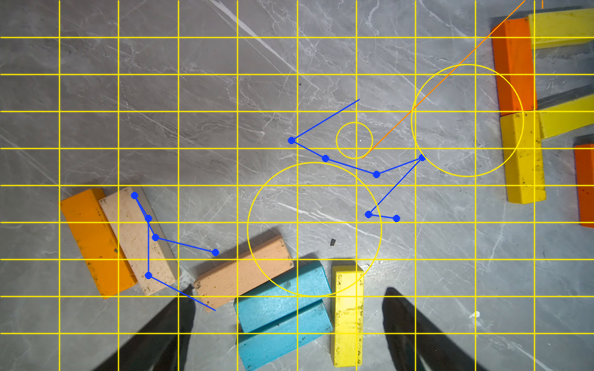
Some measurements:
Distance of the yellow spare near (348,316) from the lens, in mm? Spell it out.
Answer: Two hundred four millimetres.
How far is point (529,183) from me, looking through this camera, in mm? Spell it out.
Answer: Two hundred nineteen millimetres.
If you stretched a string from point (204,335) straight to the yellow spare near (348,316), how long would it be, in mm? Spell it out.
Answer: One hundred forty-two millimetres.
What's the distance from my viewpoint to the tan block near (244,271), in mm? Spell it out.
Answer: One hundred ninety-one millimetres.
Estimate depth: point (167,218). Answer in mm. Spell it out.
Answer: One hundred ninety-seven millimetres.
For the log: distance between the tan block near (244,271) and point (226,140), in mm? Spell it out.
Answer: One hundred seventeen millimetres.
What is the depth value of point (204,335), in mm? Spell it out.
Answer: Two hundred three millimetres.
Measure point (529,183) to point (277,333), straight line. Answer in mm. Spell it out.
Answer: Two hundred ninety-seven millimetres.
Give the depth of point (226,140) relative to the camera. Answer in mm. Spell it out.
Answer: Two hundred millimetres.
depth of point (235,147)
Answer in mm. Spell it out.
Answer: Two hundred one millimetres.
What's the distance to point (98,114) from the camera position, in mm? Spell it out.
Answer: One hundred eighty-eight millimetres.
